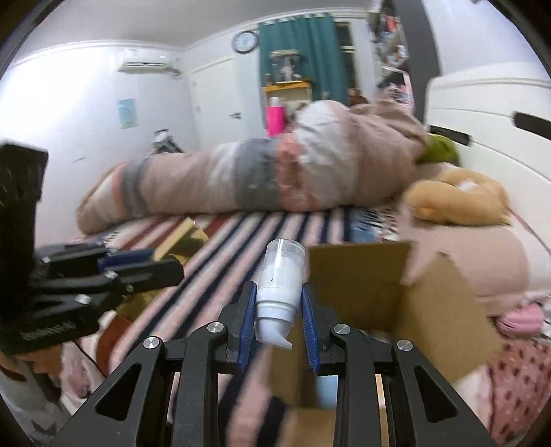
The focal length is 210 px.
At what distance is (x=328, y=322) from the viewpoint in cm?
8.4

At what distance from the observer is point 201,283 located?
1.496 ft

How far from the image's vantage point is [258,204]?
0.711 metres

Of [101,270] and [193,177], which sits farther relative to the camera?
[193,177]

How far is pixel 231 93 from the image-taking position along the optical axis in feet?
8.917

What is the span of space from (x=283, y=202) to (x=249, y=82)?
9.504 feet

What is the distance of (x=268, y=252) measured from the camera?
0.430 ft

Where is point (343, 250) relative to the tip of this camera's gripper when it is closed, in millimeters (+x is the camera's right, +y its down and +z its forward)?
(72, -20, 89)

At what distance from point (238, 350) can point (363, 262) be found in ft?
0.621

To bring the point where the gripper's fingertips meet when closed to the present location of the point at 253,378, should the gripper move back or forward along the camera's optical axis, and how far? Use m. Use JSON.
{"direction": "forward", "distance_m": 0.127}

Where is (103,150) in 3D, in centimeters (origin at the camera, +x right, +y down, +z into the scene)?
(-196.0, -97.0, 168.7)

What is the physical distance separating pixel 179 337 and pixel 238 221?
0.448 metres

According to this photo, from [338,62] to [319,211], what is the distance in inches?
103.32

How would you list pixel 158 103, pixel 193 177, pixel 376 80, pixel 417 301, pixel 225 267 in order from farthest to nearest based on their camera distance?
pixel 158 103 > pixel 376 80 > pixel 193 177 > pixel 225 267 > pixel 417 301

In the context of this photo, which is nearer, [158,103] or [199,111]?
[158,103]

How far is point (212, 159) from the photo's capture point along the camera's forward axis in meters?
0.697

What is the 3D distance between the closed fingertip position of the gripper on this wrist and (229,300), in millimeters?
305

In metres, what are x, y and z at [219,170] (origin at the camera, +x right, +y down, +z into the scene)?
(-0.188, -0.219, 0.678)

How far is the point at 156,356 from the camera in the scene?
59 millimetres

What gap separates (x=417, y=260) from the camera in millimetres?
352

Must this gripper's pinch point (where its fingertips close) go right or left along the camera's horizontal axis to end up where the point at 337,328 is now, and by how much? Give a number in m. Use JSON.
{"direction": "right", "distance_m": 0.025}

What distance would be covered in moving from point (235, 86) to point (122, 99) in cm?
169.8

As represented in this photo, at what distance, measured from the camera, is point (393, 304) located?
9.70 inches

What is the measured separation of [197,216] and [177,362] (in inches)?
30.48

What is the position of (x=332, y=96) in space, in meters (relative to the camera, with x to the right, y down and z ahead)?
(0.748, -1.825, 2.277)

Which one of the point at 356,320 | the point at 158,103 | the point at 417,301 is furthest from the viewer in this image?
the point at 158,103

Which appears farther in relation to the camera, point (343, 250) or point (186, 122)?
point (186, 122)
